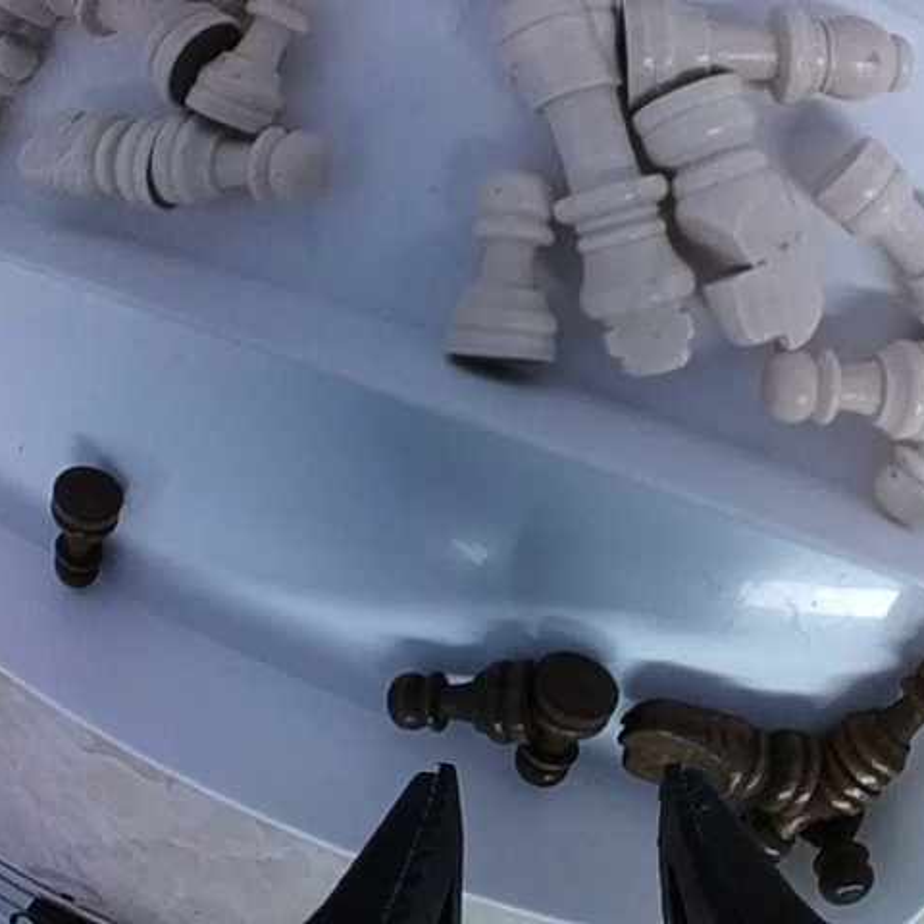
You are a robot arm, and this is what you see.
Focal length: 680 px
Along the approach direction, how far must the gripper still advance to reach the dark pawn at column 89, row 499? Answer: 0.040 meters.
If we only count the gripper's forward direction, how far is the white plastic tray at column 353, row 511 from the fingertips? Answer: 0.042 meters.
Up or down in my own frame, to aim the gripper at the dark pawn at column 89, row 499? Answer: Up.
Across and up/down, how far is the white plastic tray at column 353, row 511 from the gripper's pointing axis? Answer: Left 0.037 meters / up 0.027 meters.
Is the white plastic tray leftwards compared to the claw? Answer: Yes.
